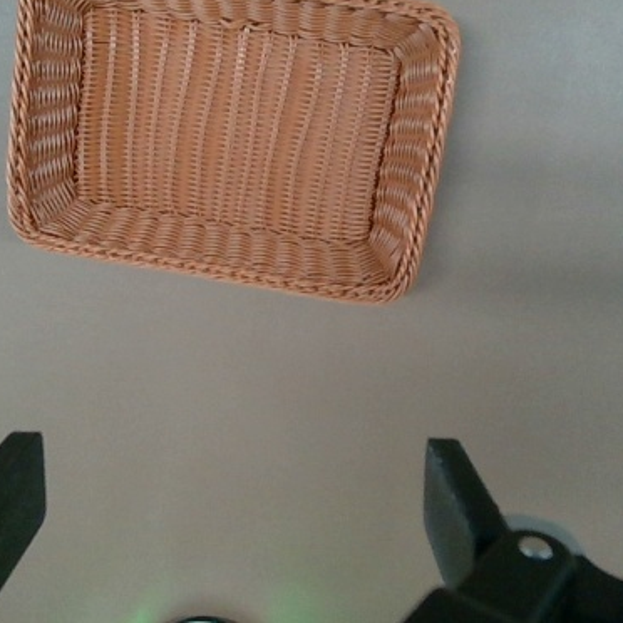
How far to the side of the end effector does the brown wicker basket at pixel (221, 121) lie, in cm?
That's 3.8 cm left.
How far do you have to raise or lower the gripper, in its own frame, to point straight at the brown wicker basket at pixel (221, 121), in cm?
Shift 12.0 cm up.
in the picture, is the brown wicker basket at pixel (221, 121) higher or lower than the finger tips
The brown wicker basket at pixel (221, 121) is higher in the picture.
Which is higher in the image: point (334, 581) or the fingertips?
In the image, the fingertips appear higher than point (334, 581).
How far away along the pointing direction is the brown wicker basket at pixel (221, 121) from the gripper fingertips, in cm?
41.8 cm in the pointing direction.
